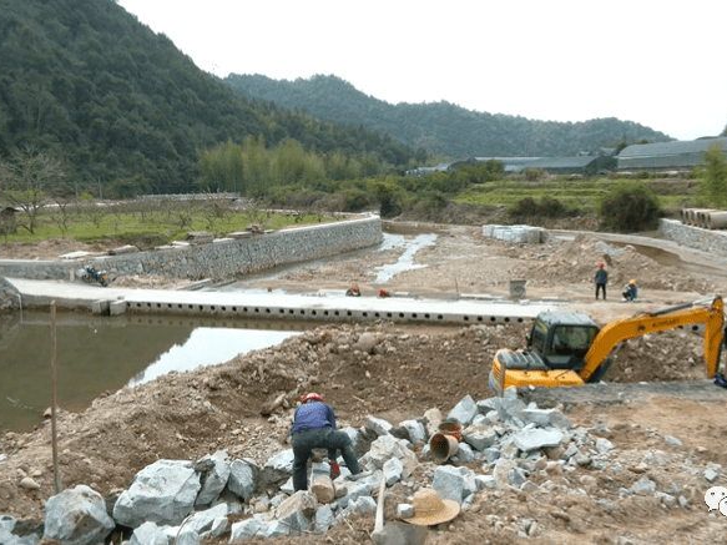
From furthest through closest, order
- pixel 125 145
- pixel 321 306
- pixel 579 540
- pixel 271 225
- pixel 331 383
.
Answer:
pixel 125 145
pixel 271 225
pixel 321 306
pixel 331 383
pixel 579 540

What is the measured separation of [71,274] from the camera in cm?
2216

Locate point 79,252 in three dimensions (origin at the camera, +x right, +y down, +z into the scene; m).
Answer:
(-11.40, -0.80, 23.84)

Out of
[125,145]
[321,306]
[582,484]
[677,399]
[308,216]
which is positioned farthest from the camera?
[125,145]

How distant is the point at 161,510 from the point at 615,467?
480 centimetres

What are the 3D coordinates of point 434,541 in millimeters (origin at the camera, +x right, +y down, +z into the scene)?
(600, 2264, 4836)

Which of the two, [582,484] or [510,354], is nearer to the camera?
[582,484]

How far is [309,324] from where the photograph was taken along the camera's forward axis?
17255 mm

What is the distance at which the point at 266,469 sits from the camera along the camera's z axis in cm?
699

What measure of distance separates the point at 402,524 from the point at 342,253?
116 feet

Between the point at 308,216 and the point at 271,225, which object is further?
the point at 308,216

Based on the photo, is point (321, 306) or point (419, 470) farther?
point (321, 306)

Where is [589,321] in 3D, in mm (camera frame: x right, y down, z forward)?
(3763, 810, 9459)

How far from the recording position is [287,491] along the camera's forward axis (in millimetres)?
6400

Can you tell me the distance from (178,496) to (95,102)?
8097 cm

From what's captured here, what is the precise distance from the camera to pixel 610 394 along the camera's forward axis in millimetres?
8783

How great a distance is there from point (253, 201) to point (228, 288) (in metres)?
38.6

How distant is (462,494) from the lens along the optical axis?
549cm

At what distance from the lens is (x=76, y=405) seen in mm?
11514

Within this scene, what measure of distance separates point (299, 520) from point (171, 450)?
4021 millimetres

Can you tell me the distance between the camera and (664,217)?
142 feet

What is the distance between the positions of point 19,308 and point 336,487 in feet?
59.7

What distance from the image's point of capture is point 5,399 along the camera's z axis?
12.0 metres
